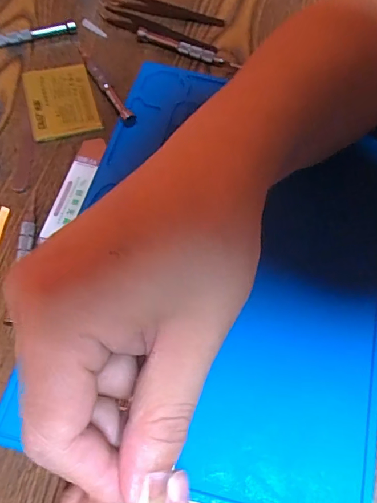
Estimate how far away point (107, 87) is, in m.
0.357
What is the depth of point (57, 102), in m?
0.355
